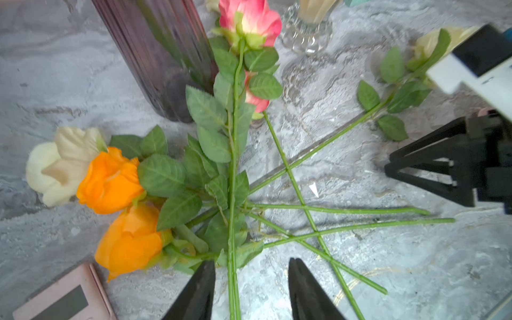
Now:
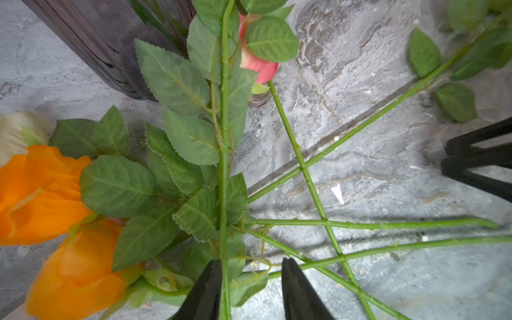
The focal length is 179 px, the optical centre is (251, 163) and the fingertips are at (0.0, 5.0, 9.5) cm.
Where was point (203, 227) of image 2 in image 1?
[221, 198]
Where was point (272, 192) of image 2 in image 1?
[266, 188]
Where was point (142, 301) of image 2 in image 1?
[169, 264]
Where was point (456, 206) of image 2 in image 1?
[400, 199]
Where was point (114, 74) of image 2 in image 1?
[159, 104]
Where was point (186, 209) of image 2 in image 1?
[213, 184]
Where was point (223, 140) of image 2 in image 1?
[234, 146]
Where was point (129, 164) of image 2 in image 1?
[171, 161]
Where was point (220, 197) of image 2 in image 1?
[231, 185]
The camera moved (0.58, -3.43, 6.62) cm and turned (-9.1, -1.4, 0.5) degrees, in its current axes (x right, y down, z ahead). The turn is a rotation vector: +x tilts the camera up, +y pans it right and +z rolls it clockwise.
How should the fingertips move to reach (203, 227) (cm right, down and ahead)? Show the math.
Match in image 1: (221, 198)
Lens distortion: small
With the camera's turn undone = (221, 198) rotated by (9.1, 1.4, -0.5) degrees = (226, 169)
Disparity in y = 169 − 227 = -58 px
Pixels from centre = 169 − 163 = 6 px
Depth = (focal length × move down − pixels from centre × move ahead) ÷ disparity = (179 × (-3.43) − 6 × 6.62) ÷ (-58) = (-613.97 − 39.72) ÷ (-58) = -653.69 ÷ (-58) = 11.3 cm
Right of the camera ≈ -3.0 cm
Down from the camera ≈ 3.8 cm
From the fingertips = (right, down, depth) − fingertips = (-3.0, 3.8, 11.3) − (0.0, 5.0, 9.5) = (-3.0, -1.2, 1.8) cm
If I closed now, would that point be between the fingertips? no
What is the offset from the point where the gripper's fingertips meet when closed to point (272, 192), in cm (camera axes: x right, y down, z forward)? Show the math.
Match in image 1: (266, 188)
Lens distortion: small
With the camera's turn undone = (266, 188) rotated by (9.1, 1.4, -0.5) degrees = (270, 159)
Disparity in y = 159 − 192 = -33 px
Pixels from centre = 159 − 163 = -4 px
Depth = (focal length × move down − pixels from centre × move ahead) ÷ disparity = (179 × (-3.43) − (-4) × 6.62) ÷ (-33) = (-613.97 − (-26.48)) ÷ (-33) = -587.49 ÷ (-33) = 17.8 cm
Right of the camera ≈ 2.1 cm
Down from the camera ≈ 2.7 cm
From the fingertips = (right, down, depth) − fingertips = (2.1, 2.7, 17.8) − (0.0, 5.0, 9.5) = (2.1, -2.3, 8.3) cm
If I closed now, would that point be between the fingertips? no
